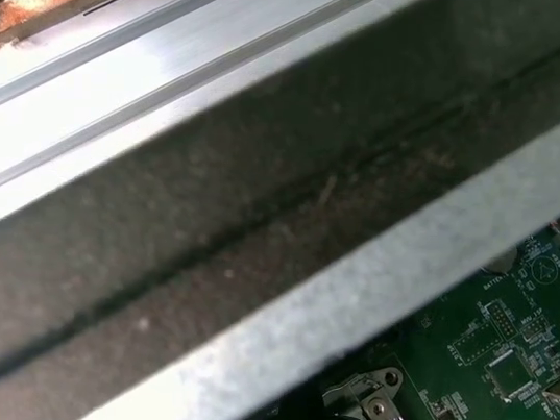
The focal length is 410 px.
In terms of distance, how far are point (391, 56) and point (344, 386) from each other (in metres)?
0.158

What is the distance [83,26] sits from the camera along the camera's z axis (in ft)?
0.675

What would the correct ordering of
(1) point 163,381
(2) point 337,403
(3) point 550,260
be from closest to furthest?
(1) point 163,381, (2) point 337,403, (3) point 550,260

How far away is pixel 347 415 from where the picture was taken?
157 millimetres

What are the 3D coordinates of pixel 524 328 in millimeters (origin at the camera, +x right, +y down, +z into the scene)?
(105, 51, 176)

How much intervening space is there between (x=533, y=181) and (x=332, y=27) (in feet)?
0.677

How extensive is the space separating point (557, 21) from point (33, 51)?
0.231 meters

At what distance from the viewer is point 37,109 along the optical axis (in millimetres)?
196

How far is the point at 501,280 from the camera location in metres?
0.179

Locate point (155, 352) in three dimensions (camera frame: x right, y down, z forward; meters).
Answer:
(-0.008, 0.009, 0.025)

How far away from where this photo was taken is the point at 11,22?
19.9 centimetres

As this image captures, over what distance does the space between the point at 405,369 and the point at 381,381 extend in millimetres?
12

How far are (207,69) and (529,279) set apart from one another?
17.8cm

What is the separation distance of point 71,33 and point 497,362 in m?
0.250

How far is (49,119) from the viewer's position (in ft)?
0.640

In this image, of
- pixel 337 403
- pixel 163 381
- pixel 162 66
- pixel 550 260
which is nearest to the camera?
pixel 163 381

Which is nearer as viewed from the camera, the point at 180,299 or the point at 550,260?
the point at 180,299

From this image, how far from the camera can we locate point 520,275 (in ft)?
0.592

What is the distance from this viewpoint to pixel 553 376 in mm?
172

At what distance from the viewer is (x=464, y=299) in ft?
0.579

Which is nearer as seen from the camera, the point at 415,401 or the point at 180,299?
the point at 180,299

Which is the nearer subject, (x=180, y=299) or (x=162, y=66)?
(x=180, y=299)

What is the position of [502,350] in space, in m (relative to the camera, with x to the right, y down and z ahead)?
(0.095, 0.060, 0.173)
